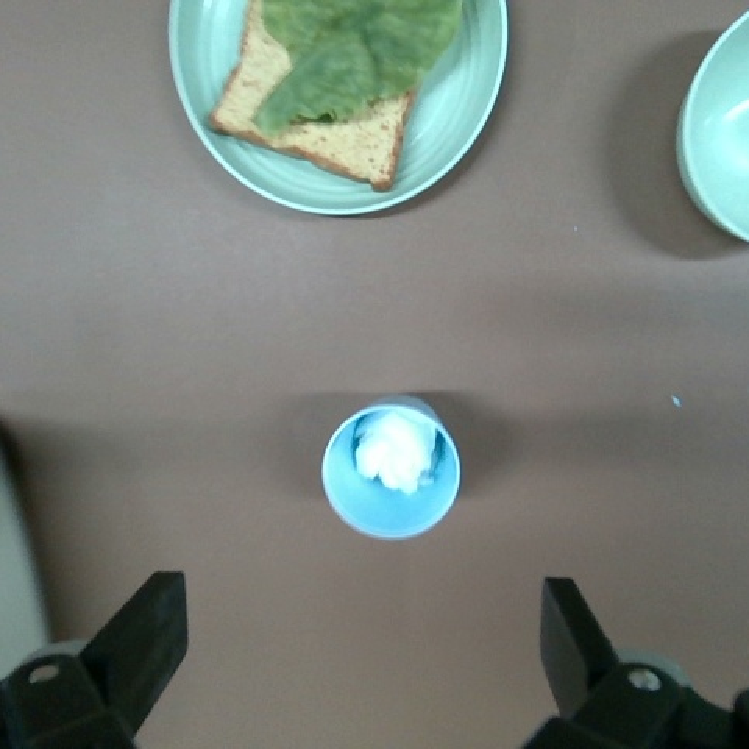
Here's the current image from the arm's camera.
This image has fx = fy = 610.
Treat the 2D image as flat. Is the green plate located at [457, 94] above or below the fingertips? above
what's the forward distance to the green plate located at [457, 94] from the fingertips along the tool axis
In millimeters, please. 226 mm
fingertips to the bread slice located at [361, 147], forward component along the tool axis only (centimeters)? 21.4 cm
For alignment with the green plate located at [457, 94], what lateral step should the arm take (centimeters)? right by 4.4 cm
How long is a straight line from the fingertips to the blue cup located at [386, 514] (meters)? 0.204 m
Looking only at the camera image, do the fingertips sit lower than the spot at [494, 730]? no
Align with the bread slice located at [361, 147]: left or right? left
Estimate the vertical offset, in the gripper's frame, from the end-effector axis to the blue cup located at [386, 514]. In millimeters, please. down by 36 mm
